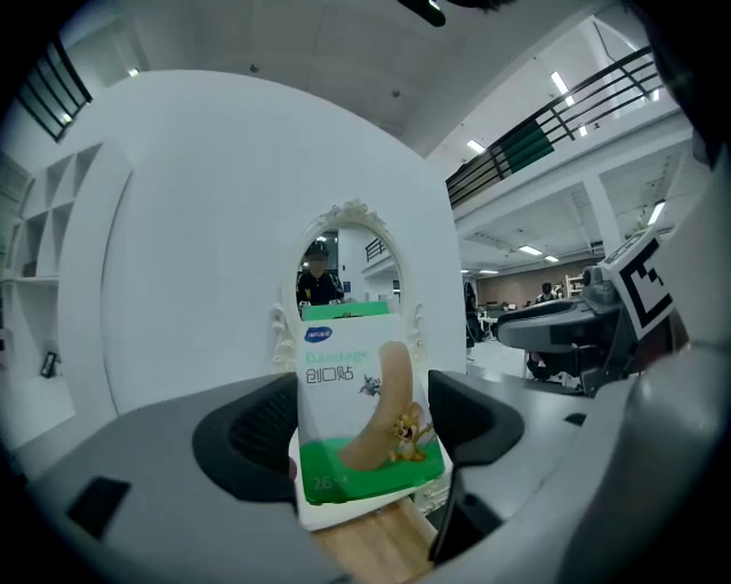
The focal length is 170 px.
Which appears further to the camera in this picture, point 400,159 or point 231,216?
point 400,159

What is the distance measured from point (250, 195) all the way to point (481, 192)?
340.8 centimetres

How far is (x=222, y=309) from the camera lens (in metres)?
0.53

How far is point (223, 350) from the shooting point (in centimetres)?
51.6

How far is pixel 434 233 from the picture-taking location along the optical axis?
927 mm

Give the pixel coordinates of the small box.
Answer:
(366, 412)

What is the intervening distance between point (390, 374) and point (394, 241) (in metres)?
0.74

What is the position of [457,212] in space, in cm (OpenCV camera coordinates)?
(178.4, -150.7, 294.1)

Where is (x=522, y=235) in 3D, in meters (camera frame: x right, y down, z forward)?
(3.566, -1.250, 3.016)

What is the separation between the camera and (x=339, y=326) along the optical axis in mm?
119

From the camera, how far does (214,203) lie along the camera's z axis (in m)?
0.54

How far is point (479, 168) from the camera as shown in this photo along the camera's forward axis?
8.188 ft

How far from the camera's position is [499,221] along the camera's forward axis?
2.54 meters

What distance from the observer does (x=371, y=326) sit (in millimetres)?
120

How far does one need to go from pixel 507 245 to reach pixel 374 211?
4.65 meters

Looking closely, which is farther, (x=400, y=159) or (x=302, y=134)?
(x=400, y=159)

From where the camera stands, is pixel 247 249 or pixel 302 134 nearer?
pixel 247 249

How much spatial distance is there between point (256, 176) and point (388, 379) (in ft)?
2.92
